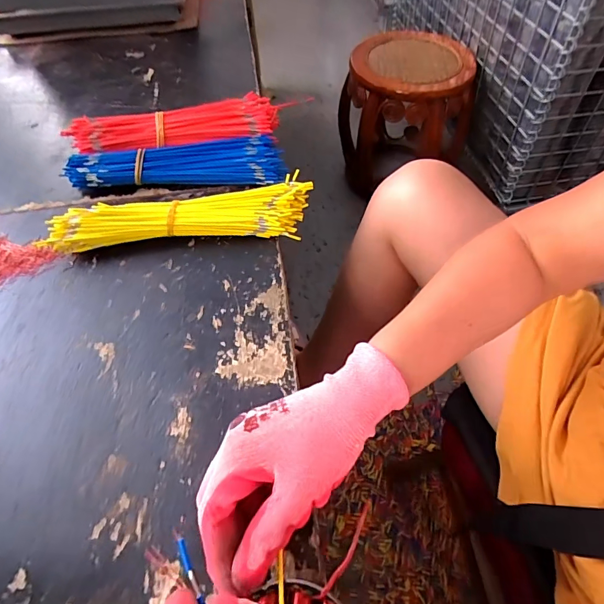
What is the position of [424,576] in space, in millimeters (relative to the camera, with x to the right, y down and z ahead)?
(216, 469, 754)

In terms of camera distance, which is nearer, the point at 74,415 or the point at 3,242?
the point at 74,415

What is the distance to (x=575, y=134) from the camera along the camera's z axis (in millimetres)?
851

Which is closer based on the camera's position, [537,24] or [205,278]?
[205,278]

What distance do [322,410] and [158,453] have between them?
155 mm

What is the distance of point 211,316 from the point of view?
15.40 inches

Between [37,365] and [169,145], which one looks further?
[169,145]

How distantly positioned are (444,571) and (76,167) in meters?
0.85

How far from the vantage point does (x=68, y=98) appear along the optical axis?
2.014ft

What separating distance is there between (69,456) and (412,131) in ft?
4.12

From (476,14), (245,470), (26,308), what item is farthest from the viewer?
(476,14)

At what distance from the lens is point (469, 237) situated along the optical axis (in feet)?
1.42

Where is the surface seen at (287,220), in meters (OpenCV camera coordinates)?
(-0.014, -0.090, 0.432)

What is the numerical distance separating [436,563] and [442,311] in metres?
0.67

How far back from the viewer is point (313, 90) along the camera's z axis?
5.042 feet

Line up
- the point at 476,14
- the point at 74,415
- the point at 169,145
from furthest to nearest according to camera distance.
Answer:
the point at 476,14 → the point at 169,145 → the point at 74,415

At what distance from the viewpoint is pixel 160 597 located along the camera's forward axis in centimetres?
28.7

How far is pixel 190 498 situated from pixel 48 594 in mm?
97

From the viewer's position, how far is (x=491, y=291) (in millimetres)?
297

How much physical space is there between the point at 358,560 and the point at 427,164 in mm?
683

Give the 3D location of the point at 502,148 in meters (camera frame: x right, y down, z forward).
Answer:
(0.513, -0.394, 0.972)

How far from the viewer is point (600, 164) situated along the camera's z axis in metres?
0.94

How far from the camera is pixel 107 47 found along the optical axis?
2.253ft
